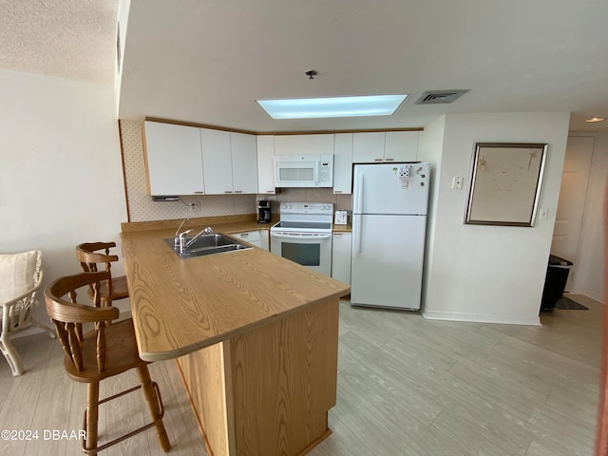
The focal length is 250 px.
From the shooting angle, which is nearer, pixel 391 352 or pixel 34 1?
pixel 34 1

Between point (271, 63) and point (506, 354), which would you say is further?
point (506, 354)

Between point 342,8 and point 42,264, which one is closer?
point 342,8

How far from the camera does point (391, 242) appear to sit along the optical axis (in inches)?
110

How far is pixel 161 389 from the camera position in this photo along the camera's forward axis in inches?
70.7

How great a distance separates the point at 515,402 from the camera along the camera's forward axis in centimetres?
171

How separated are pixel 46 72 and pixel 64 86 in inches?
5.5

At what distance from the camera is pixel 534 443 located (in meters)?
1.45

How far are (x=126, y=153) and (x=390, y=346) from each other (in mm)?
3222

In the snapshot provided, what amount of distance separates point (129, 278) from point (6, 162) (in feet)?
6.14

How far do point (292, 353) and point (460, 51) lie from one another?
5.79 feet

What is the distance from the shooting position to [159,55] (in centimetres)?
138

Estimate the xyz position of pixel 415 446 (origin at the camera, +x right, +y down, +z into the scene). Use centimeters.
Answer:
(63, 123, 144)

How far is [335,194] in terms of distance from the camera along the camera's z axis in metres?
3.56

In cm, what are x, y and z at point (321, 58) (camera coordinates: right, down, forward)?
(10, -94, 140)

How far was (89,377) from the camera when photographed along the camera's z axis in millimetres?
1130

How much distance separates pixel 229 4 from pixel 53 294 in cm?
147

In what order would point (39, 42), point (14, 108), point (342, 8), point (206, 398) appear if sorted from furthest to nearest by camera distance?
point (14, 108) > point (39, 42) > point (206, 398) > point (342, 8)

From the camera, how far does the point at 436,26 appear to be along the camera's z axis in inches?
44.1

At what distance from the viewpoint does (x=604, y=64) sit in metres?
1.43

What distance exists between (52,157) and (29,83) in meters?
0.61

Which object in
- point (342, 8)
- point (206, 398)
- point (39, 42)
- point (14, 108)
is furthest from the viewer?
point (14, 108)

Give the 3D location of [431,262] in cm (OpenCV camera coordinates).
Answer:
(136, 37, 270)
